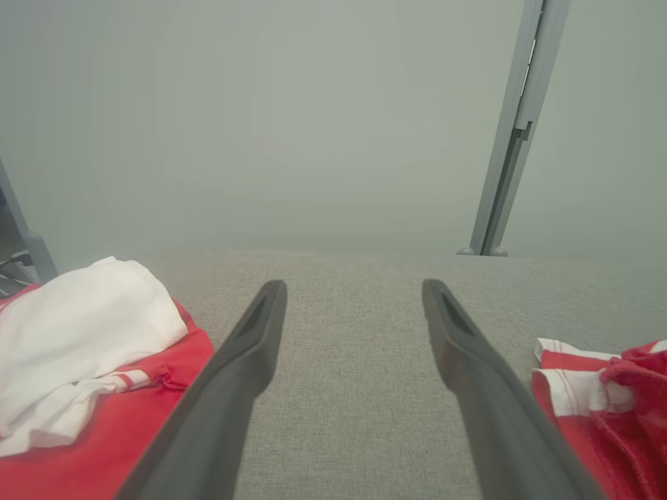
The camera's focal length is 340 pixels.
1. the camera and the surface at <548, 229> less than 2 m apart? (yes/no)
yes
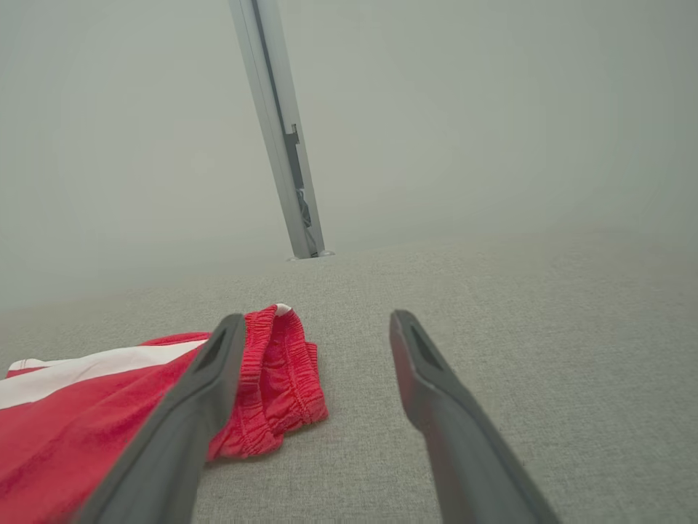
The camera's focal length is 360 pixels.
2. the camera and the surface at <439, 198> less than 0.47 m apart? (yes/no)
no
